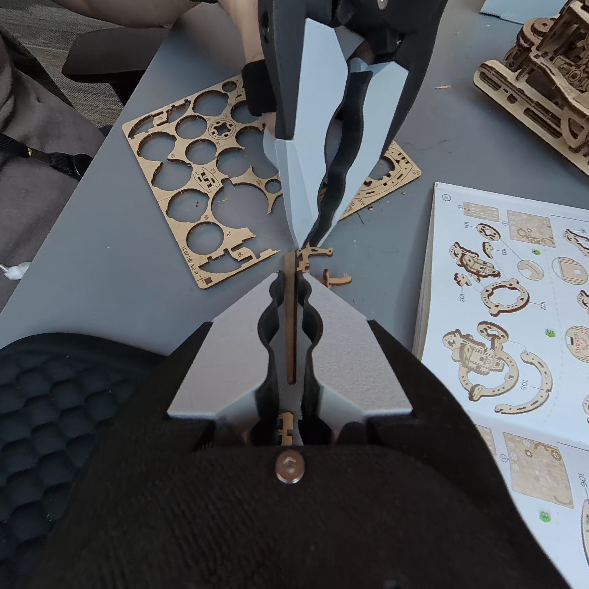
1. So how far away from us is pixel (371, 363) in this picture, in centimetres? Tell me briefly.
The range from the camera to pixel (371, 363) is 7.8 cm.
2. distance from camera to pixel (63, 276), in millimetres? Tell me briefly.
Relative to the camera, pixel (63, 276) sits at a depth of 175 mm.
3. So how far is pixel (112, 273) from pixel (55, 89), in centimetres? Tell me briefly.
Pixel (55, 89) lies at a distance from pixel (112, 273) of about 57.6 cm.
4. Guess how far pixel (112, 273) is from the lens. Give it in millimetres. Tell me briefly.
Along the camera's viewing axis, pixel (112, 273) is 174 mm out.
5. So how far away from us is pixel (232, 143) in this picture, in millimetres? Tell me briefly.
Pixel (232, 143) lies at roughly 194 mm from the camera.
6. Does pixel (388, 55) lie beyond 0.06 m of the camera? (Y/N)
Y.
